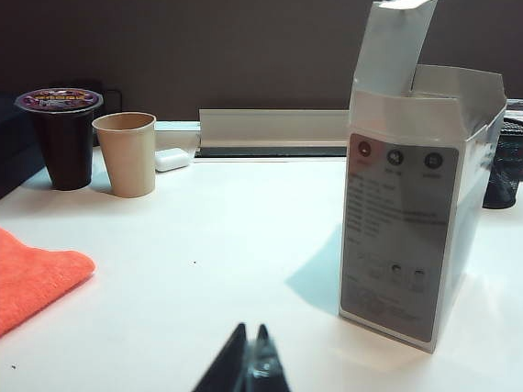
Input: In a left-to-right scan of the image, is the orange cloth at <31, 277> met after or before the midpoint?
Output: before
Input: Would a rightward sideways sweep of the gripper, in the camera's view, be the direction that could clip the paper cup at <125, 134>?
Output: no
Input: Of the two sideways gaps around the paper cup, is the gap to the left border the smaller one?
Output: yes
